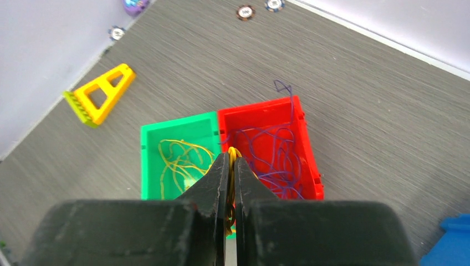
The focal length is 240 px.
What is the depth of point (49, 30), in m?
0.488
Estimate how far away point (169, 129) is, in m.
0.370
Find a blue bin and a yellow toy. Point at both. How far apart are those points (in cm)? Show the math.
Blue bin: at (449, 253), depth ~ 28.4 cm
Yellow toy: at (92, 114), depth ~ 46.7 cm
Offset across the image ~ 56.7 cm
Depth offset = 46.7 - 28.4 = 18.3 cm
Total distance = sqrt(offset across the image**2 + depth offset**2) = sqrt(56.7**2 + 18.3**2) = 59.6 cm
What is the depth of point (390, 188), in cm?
35.5
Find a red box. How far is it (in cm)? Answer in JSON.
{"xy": [265, 114], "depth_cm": 36.3}
